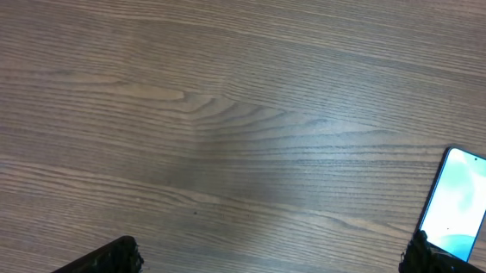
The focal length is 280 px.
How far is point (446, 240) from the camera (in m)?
0.361
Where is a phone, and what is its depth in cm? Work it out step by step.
Pixel: (466, 182)
Opposite edges: (430, 193), (485, 213)
Apparent size = √((485 − 430)² + (213 − 193)²) = 59 px
Physical size ≈ 7.8 cm
Depth = focal length × physical size ÷ apparent size = 280 × 7.8 ÷ 59 = 37.0 cm
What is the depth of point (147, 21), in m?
0.359
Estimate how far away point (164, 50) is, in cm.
35.9
